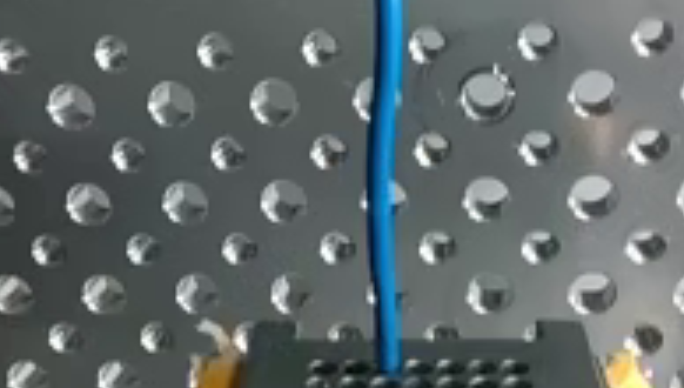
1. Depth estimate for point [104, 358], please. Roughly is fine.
It's about 23 centimeters away.
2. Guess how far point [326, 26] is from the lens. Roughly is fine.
Close to 20 centimeters.
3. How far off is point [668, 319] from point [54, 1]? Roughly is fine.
Best guess: 13 centimeters.
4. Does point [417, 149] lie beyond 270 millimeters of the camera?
No
